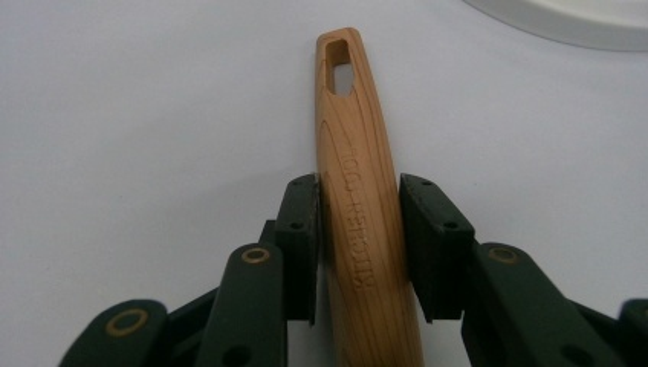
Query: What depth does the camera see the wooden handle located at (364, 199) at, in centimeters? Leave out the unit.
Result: 8.7
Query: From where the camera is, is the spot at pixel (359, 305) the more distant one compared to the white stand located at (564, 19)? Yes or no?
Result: no
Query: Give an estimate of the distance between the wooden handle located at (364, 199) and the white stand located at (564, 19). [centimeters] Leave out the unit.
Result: 10.7
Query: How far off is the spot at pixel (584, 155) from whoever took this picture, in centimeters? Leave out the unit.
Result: 11.8
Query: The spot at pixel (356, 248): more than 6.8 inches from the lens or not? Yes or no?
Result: no
